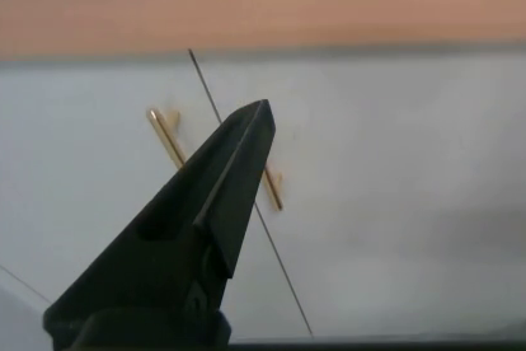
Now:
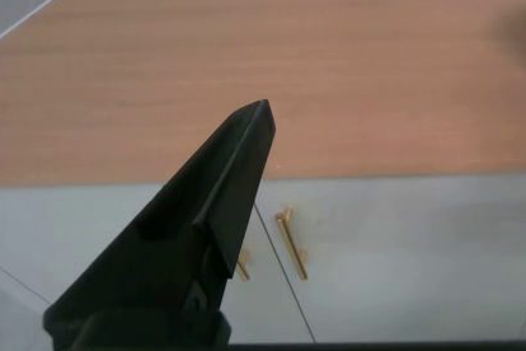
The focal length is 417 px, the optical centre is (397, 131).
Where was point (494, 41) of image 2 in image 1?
out of view
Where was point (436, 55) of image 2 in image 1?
out of view
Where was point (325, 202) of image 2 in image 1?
[303, 89]
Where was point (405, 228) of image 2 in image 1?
[406, 134]
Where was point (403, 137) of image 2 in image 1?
out of view
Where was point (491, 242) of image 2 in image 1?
[512, 160]
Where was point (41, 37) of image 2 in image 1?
out of view
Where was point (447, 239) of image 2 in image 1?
[458, 155]
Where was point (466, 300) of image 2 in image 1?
[479, 251]
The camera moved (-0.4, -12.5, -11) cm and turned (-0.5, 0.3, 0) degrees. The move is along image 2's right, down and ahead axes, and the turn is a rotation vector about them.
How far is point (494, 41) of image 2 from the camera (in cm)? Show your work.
Same point in image 1: out of view, so can't triangulate
Estimated depth ≈ 61.3 cm
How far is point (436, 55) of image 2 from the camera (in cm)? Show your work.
Same point in image 1: out of view, so can't triangulate
Estimated depth ≈ 58.5 cm
